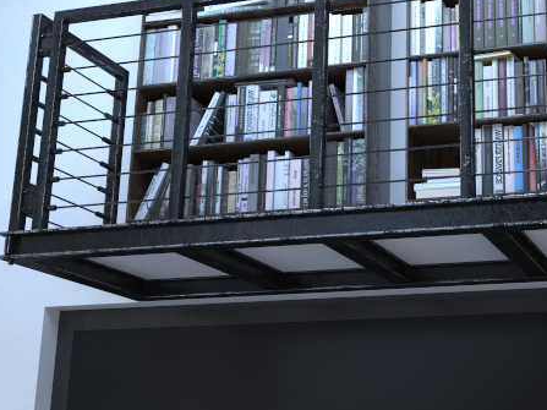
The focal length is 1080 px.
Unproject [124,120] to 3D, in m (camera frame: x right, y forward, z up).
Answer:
(-0.61, 4.61, 0.35)

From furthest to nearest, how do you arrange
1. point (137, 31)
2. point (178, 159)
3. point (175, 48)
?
point (137, 31), point (175, 48), point (178, 159)

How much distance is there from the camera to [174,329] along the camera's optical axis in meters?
4.78

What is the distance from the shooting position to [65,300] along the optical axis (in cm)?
490

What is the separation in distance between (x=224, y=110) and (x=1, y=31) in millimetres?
1473

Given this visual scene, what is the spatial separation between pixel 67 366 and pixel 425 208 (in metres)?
2.21

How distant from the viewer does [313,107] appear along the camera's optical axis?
3.58 m

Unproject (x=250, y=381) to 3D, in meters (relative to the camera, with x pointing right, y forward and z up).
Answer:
(-0.09, 4.58, -0.73)

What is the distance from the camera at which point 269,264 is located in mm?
4283

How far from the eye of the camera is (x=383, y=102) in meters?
4.40

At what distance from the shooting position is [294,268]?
14.3ft

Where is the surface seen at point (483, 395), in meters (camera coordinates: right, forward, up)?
(0.81, 4.16, -0.74)

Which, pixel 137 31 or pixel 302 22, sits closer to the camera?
pixel 302 22

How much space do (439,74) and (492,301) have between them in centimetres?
92

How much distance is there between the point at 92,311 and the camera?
16.3 ft

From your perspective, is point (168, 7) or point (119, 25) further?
point (119, 25)

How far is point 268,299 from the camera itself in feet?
15.1

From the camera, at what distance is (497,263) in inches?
161

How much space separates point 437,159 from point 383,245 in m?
0.62

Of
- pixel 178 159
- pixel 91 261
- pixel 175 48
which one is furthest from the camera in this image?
pixel 175 48

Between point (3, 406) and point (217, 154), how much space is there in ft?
4.76

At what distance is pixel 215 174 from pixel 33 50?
0.85 metres
